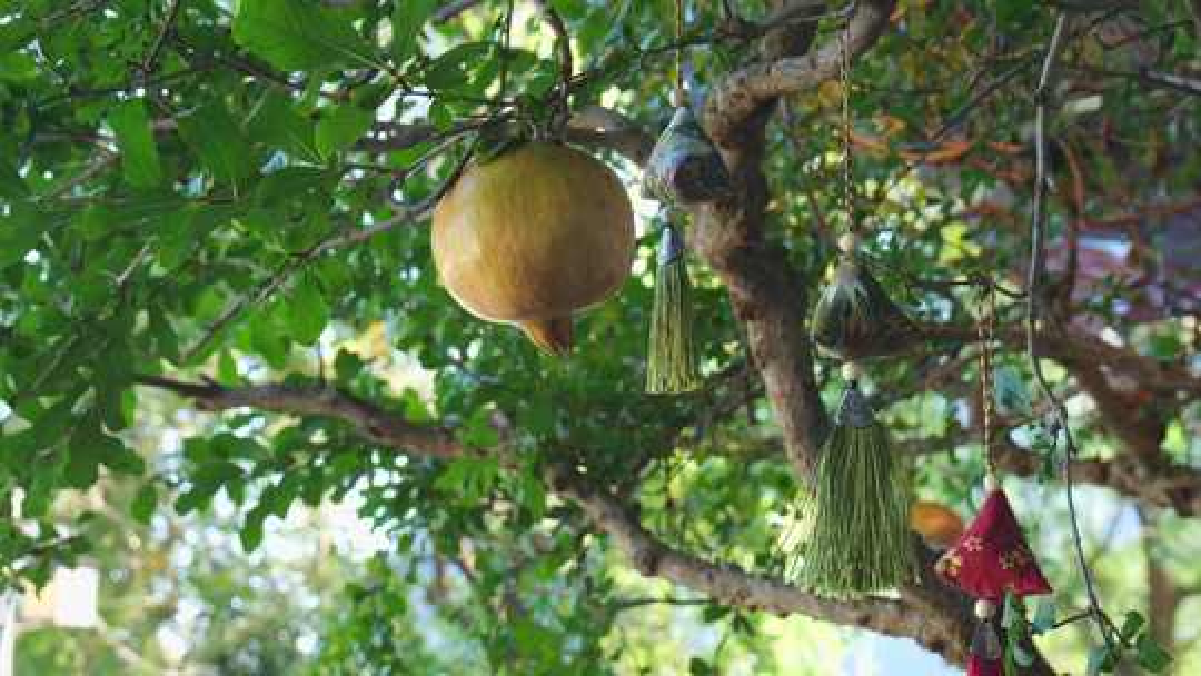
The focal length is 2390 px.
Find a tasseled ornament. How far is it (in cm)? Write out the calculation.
Position in the image: (672, 285)
Edges: (668, 392), (681, 90)
Span in pixels = √((681 - 668)² + (392 - 90)²) = 302 px
Real span ≈ 13.5 cm
Depth = focal length × real span / span in pixels = 2390 × 13.5 / 302 = 106.8 cm
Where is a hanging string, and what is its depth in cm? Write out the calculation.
Position in the image: (846, 130)
Edges: (844, 25), (850, 232)
Span in pixels = √((850 - 844)² + (232 - 25)²) = 207 px
Real span ≈ 9.5 cm
Depth = focal length × real span / span in pixels = 2390 × 9.5 / 207 = 109.7 cm
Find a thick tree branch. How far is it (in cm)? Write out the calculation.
Position in the image: (746, 583)
Edges: (550, 481), (964, 659)
Span in pixels = √((964 - 550)² + (659 - 481)²) = 451 px
Real span ≈ 29.7 cm
Depth = focal length × real span / span in pixels = 2390 × 29.7 / 451 = 157.4 cm
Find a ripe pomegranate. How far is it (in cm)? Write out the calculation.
Position in the image: (534, 239)
Edges: (441, 276), (628, 199)
Span in pixels = √((628 - 441)² + (276 - 199)²) = 202 px
Real span ≈ 8.4 cm
Depth = focal length × real span / span in pixels = 2390 × 8.4 / 202 = 99.4 cm
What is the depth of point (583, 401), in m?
1.68
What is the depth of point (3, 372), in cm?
137.8
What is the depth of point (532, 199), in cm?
98.9
